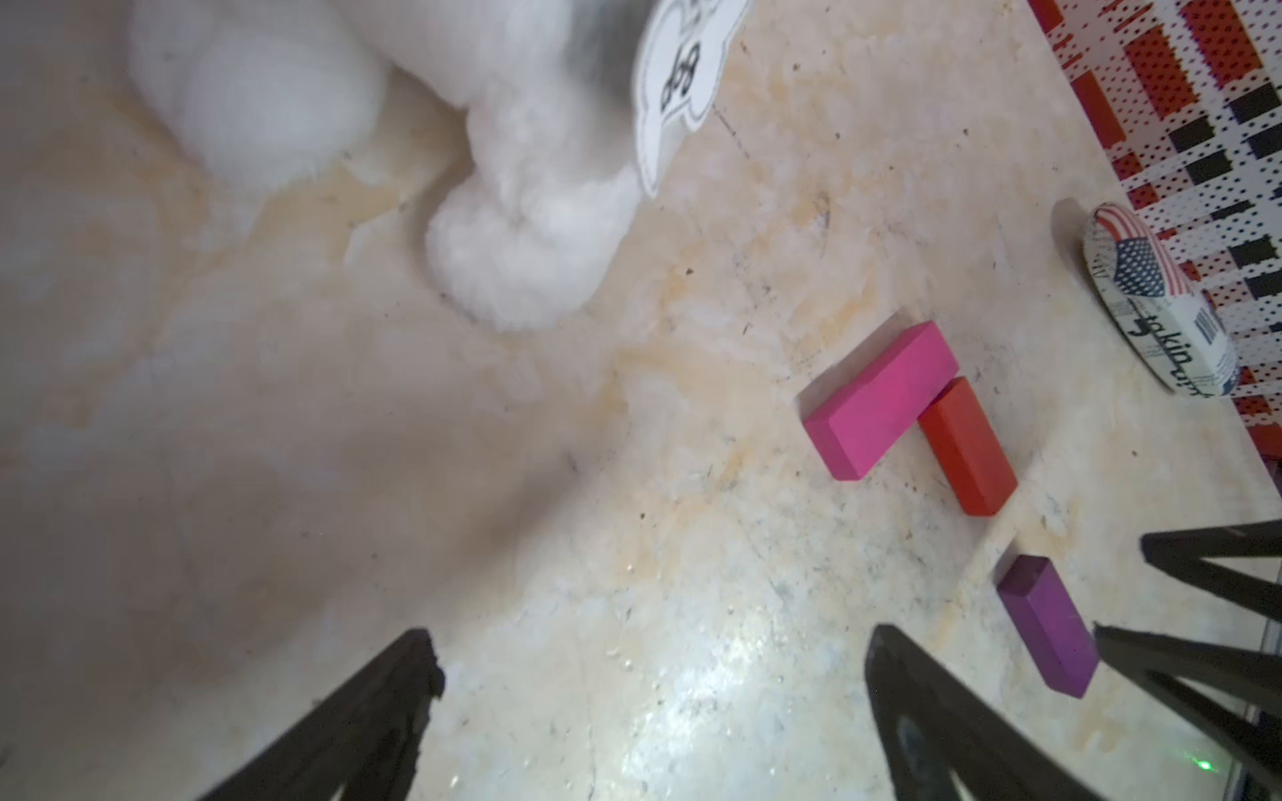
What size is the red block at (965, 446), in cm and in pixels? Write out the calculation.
Real size ≈ 6.1 cm
Edge pixels: (940, 394), (998, 511)
Size in pixels = √((998 - 940)² + (511 - 394)²) = 131 px
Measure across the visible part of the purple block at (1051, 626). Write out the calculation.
Real size ≈ 3.2 cm
Edge pixels: (1024, 641), (1078, 612)
Size in pixels = √((1078 - 1024)² + (641 - 612)²) = 61 px
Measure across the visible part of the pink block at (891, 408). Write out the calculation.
Real size ≈ 3.2 cm
Edge pixels: (860, 374), (909, 427)
Size in pixels = √((909 - 860)² + (427 - 374)²) = 72 px
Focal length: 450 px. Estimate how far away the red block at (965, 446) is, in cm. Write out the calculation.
Distance from the camera = focal length × real size / size in pixels = 450 × 6.1 / 131 = 21.0 cm
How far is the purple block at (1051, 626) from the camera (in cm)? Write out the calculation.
Distance from the camera = focal length × real size / size in pixels = 450 × 3.2 / 61 = 23.6 cm
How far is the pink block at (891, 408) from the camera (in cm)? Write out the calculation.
Distance from the camera = focal length × real size / size in pixels = 450 × 3.2 / 72 = 20.0 cm
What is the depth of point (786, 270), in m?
0.211
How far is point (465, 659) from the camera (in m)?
0.137
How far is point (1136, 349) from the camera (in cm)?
32.2
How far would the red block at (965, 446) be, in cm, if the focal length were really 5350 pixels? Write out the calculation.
Distance from the camera = focal length × real size / size in pixels = 5350 × 6.1 / 131 = 249.1 cm
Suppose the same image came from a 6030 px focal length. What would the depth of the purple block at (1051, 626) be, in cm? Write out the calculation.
Distance from the camera = focal length × real size / size in pixels = 6030 × 3.2 / 61 = 316.3 cm
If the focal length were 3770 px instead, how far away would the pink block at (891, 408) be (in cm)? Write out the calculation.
Distance from the camera = focal length × real size / size in pixels = 3770 × 3.2 / 72 = 167.6 cm
